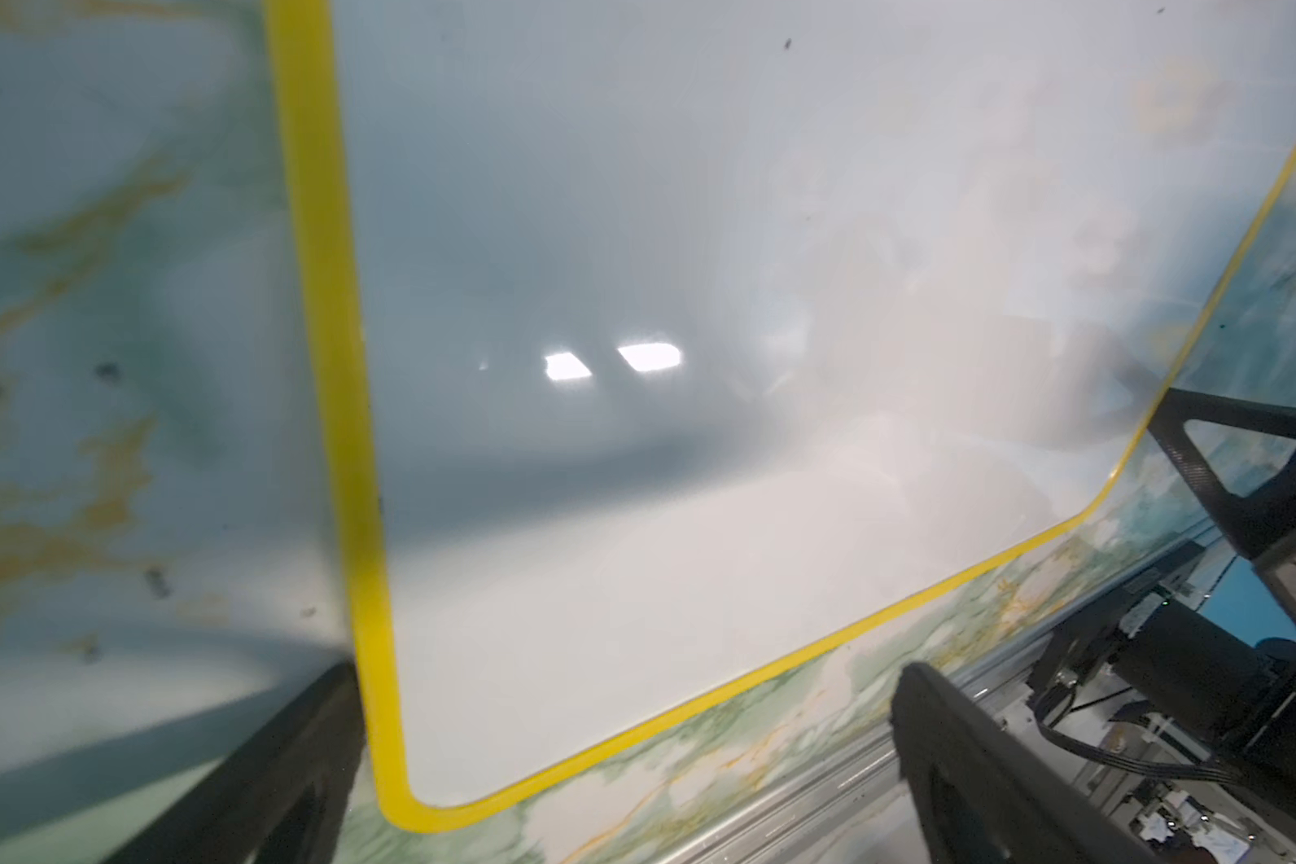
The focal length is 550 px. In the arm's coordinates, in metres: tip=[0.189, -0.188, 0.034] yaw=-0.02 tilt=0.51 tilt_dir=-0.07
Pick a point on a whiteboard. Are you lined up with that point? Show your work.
Whiteboard: pixel (801, 207)
Spot straight below the gripper: (560, 597)
Gap right in the image ≈ 0.047 m
Gap up in the image ≈ 0.070 m
Image right, in the arm's axes = (cos(yaw), sin(yaw)) = (cos(-0.02), sin(-0.02)) = (1.000, -0.020)
Image up, in the arm's axes = (-sin(yaw), cos(yaw)) = (0.020, 1.000)
Move = gap right * image right + gap up * image up = 0.047 * (1.000, -0.020) + 0.070 * (0.020, 1.000) = (0.048, 0.069) m
Goal = tip + move = (0.189, -0.188) + (0.048, 0.069) = (0.237, -0.119) m
Distance to move = sqrt(0.048^2 + 0.069^2) = 0.084 m
Lined up (within 0.02 m)? 0.084 >= 0.02, so no
